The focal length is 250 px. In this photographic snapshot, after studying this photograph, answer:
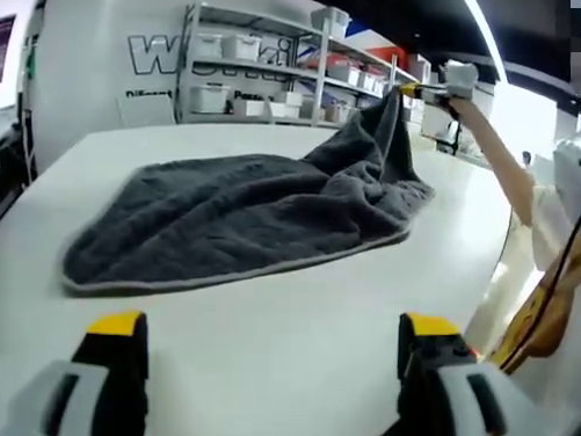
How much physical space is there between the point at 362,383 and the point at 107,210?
0.33 metres

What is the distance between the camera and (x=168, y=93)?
6.891 feet

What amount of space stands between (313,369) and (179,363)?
0.272 ft

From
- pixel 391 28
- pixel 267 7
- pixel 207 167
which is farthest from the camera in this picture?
pixel 391 28

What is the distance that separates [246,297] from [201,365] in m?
0.07

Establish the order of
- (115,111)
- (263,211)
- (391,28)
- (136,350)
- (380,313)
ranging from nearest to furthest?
(136,350) → (380,313) → (263,211) → (115,111) → (391,28)

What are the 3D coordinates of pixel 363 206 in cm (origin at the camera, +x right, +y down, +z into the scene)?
(8.8, -1.3, 28.6)

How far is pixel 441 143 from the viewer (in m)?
2.06

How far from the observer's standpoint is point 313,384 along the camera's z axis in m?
0.12

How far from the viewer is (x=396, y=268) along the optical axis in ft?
0.78

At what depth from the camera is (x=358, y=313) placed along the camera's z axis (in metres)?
0.18

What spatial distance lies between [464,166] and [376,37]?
3.96 meters

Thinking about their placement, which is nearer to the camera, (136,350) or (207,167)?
(136,350)

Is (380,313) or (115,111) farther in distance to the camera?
(115,111)

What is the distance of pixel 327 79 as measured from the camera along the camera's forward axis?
107.40 inches

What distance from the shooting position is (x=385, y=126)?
1.504 feet

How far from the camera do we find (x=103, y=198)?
0.28 metres

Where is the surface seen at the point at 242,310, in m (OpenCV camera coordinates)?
(-0.035, 0.069, 0.169)

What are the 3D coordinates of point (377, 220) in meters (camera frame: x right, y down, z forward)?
(0.107, 0.004, 0.286)

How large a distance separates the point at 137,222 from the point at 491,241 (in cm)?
51.4

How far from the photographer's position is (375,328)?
0.539 feet

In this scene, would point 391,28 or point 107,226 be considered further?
point 391,28

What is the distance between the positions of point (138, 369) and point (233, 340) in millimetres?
84
